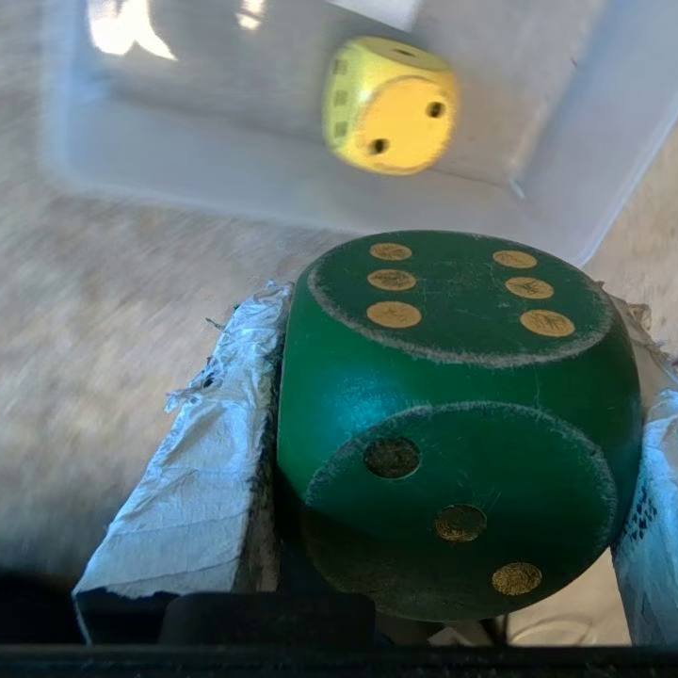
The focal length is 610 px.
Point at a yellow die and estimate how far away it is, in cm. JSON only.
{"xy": [390, 104], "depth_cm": 27.1}
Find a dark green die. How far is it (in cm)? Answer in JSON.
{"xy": [457, 423], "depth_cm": 7.8}
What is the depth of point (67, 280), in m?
0.329
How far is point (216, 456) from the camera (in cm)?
8.2
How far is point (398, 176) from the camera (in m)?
0.354
